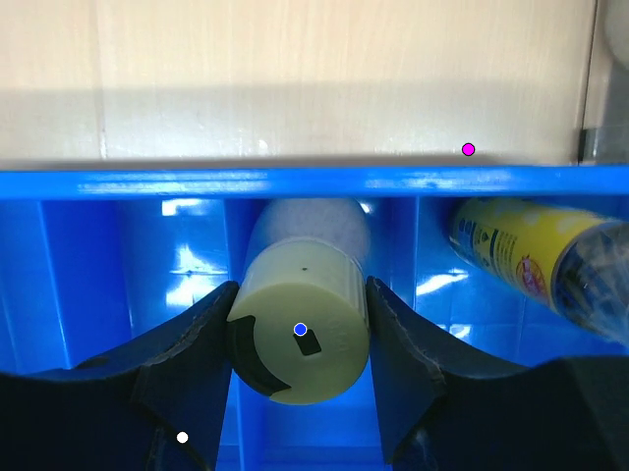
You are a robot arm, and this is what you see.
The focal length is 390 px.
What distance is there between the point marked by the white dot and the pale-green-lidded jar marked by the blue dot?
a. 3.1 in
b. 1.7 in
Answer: b. 1.7 in
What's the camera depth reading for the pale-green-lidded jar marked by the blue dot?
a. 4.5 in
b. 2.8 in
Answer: a. 4.5 in
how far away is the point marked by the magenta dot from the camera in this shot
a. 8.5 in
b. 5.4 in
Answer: a. 8.5 in
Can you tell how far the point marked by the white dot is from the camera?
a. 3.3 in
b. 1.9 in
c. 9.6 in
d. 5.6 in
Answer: a. 3.3 in
